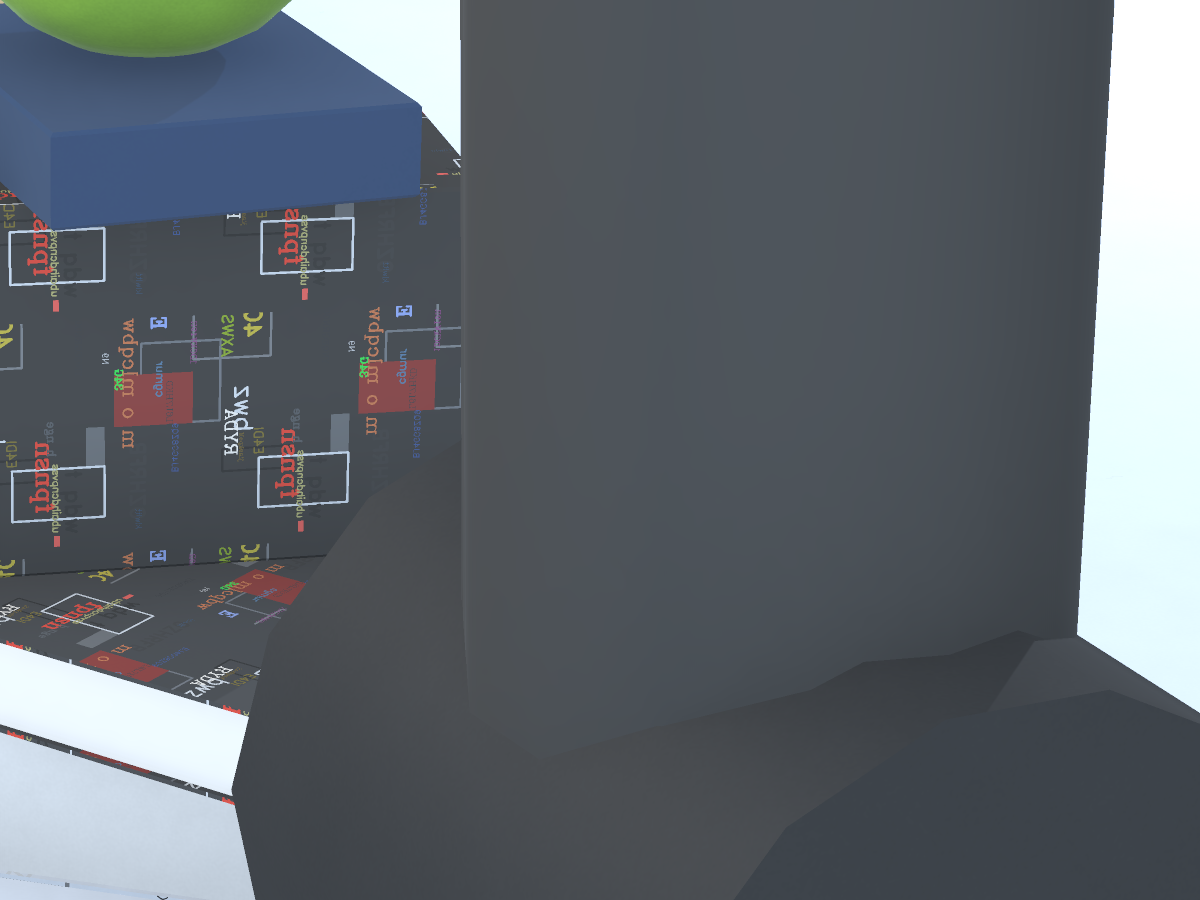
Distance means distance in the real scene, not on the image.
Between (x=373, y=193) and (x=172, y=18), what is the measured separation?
0.055 metres

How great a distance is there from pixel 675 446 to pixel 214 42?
0.381 metres

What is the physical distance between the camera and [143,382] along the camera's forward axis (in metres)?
0.841

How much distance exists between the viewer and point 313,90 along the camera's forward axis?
0.836m

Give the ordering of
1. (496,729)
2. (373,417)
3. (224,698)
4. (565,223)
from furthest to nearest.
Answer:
(373,417)
(224,698)
(496,729)
(565,223)

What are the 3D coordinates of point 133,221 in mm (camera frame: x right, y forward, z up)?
(-95, 811, 47)

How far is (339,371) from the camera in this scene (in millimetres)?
853

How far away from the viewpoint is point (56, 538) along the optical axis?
0.848 metres

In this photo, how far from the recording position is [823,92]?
464 millimetres

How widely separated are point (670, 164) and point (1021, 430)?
0.059 meters

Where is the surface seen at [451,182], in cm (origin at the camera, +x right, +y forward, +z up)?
(-3.2, 84.9, 5.7)

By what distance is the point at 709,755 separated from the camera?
1.600ft

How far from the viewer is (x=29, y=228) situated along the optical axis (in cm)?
82.3

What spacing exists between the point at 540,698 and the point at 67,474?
0.355m

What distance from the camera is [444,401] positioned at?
0.862 m

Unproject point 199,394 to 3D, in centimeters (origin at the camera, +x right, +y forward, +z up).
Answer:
(-8.5, 84.6, 1.2)

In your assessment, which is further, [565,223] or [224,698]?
[224,698]

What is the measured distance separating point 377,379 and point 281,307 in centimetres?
2.7

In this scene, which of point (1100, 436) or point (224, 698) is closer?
point (224, 698)

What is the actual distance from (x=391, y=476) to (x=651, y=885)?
38.9 centimetres

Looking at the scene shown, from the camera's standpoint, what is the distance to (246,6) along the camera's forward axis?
0.833 meters

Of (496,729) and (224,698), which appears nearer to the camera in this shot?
(496,729)

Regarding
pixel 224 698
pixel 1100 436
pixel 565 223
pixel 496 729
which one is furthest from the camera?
pixel 1100 436
